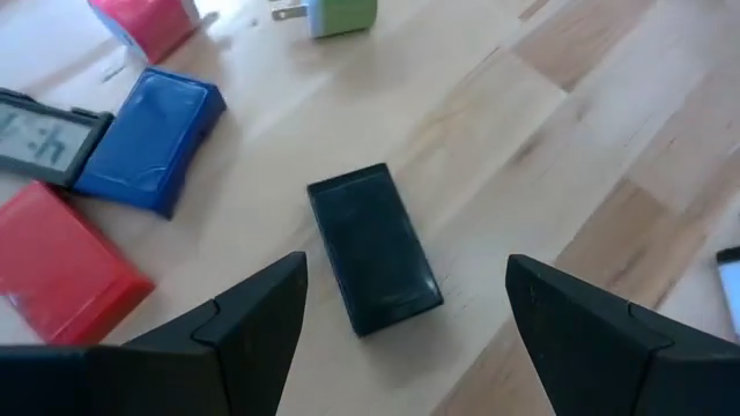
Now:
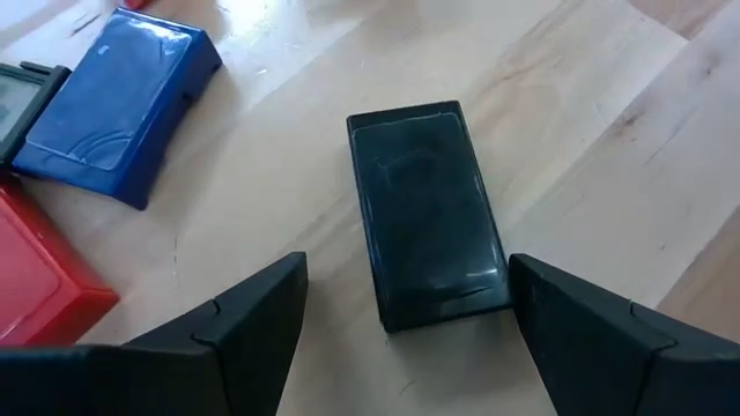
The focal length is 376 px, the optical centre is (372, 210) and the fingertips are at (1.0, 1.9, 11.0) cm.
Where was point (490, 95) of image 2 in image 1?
[427, 133]
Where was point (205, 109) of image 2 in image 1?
[214, 142]
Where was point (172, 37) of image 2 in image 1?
[191, 90]
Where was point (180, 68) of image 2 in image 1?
[198, 116]
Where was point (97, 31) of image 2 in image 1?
[130, 83]
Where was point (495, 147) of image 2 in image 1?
[430, 171]
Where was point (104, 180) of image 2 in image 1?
[146, 199]
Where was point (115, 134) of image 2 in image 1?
[154, 166]
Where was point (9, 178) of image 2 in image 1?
[64, 196]
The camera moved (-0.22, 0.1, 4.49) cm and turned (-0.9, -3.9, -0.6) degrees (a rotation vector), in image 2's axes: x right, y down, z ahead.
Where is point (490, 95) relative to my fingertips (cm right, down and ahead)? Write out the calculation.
Same point in image 1: (427, 133)
Lens distortion: small
With the camera's turn undone = (427, 133) rotated by (0.9, 3.9, 0.6) degrees = (455, 127)
Shift in x = 455 - 490 = -35 px
Pixels from centre = 455 - 372 = 83 px
Depth = (focal length * move right - pixels from centre * move ahead) / shift = (376 * (-0.22) - 83 * 4.49) / (-35) = (-82.72 - 372.67) / (-35) = -455.39 / (-35) = 13.0 cm
Right of the camera = (x - centre x) * depth / focal length = (490 - 372) * 13.0 / 376 = 4.1 cm
Down from the camera = (y - centre y) * depth / focal length = (95 - 210) * 13.0 / 376 = -4.0 cm
Offset = (right, down, depth) - fingertips = (4.1, -4.0, 13.0) - (1.0, 1.9, 11.0) = (3.1, -5.9, 2.0) cm
Is that point where the fingertips would close? no
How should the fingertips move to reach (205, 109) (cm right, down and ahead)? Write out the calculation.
Same point in image 1: (214, 142)
Lens distortion: small
With the camera's turn undone = (214, 142) rotated by (0.9, 3.9, 0.6) degrees = (244, 136)
Shift in x = 244 - 205 = 39 px
Pixels from centre = 244 - 372 = -128 px
Depth = (focal length * move right - pixels from centre * move ahead) / shift = (376 * (-0.22) - (-128) * 4.49) / 39 = (-82.72 - (-574.72)) / 39 = 492 / 39 = 12.6 cm
Right of the camera = (x - centre x) * depth / focal length = (205 - 372) * 12.6 / 376 = -5.6 cm
Down from the camera = (y - centre y) * depth / focal length = (109 - 210) * 12.6 / 376 = -3.4 cm
Offset = (right, down, depth) - fingertips = (-5.6, -3.4, 12.6) - (1.0, 1.9, 11.0) = (-6.6, -5.3, 1.6) cm
Is that point where the fingertips would close? no
